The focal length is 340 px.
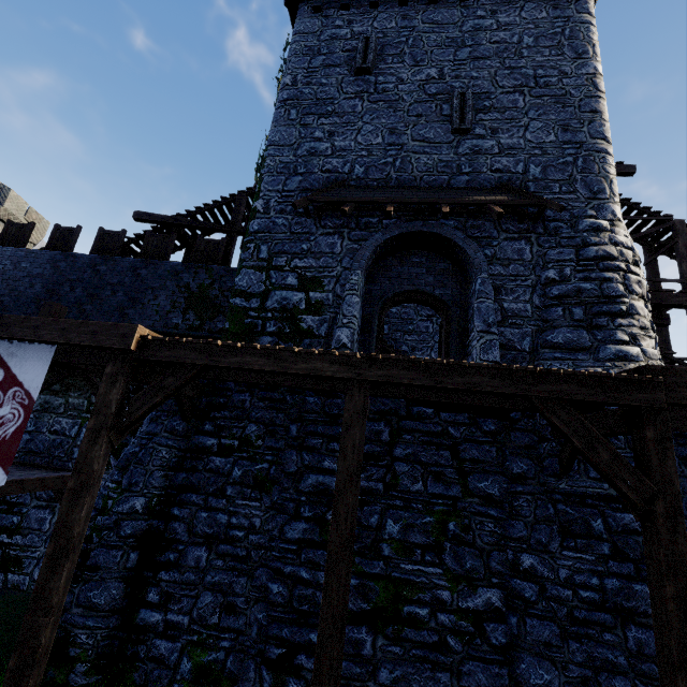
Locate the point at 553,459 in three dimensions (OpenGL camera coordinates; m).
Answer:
(3.99, -2.21, -6.53)

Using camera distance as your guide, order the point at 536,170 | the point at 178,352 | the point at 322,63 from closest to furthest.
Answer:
the point at 178,352 → the point at 536,170 → the point at 322,63

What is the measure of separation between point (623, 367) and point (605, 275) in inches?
87.2

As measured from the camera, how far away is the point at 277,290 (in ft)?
29.6

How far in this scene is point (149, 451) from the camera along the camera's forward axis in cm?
710

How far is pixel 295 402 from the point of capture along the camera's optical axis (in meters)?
7.72

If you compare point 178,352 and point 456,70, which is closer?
point 178,352

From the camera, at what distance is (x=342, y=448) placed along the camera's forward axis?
4.88 meters

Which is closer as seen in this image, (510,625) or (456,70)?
(510,625)

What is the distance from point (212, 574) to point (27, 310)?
36.9ft

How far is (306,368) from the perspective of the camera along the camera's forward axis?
5.25 m

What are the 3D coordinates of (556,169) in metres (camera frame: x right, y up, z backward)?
(5.62, 4.60, -9.05)

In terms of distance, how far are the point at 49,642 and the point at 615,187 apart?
46.8 ft

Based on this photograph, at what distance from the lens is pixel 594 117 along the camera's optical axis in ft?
30.8

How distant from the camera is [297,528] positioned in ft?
21.2

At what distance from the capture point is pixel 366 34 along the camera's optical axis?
1125 cm

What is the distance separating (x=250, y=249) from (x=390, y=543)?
7830 millimetres

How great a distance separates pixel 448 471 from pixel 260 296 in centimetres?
610

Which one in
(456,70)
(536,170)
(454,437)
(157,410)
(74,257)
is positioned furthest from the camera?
(74,257)

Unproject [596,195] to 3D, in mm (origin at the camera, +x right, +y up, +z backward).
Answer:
(6388, 3730, -8680)

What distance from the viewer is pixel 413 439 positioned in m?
7.08

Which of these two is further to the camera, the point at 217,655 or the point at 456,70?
the point at 456,70

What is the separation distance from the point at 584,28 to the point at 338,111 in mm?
7806
